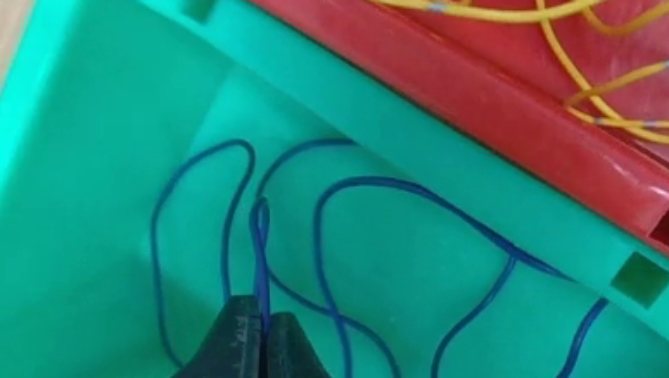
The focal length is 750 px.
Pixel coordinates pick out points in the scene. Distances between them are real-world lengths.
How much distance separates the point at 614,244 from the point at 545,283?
81mm

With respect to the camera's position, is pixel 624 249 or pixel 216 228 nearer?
pixel 624 249

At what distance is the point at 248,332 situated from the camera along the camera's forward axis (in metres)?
0.12

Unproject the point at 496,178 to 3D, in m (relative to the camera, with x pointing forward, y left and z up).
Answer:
(0.123, -0.026, 0.001)

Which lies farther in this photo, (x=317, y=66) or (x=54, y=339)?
(x=54, y=339)

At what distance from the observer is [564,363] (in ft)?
0.64

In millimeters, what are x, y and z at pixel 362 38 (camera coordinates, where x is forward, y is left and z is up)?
(127, -4, 25)

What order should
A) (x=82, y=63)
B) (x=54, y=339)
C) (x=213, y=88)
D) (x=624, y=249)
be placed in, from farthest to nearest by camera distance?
(x=213, y=88)
(x=54, y=339)
(x=82, y=63)
(x=624, y=249)

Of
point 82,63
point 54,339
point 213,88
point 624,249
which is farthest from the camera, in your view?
point 213,88

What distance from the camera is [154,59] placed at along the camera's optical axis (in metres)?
0.18

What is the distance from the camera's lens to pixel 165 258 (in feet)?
0.76

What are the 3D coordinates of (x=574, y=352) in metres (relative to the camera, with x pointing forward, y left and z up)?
(0.195, -0.061, -0.042)

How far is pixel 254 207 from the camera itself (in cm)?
21.7

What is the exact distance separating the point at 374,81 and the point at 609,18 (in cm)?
8.2

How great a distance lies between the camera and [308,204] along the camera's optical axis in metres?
0.22

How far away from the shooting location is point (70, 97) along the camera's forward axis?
0.527 feet

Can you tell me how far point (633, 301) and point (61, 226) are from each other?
132mm

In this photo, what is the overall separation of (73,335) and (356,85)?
0.389 feet

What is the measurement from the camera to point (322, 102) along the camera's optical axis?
132mm

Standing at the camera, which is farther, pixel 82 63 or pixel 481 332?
pixel 481 332

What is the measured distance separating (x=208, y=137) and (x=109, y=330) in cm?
6.4

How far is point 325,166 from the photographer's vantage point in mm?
213

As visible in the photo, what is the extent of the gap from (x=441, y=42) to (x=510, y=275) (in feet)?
0.30
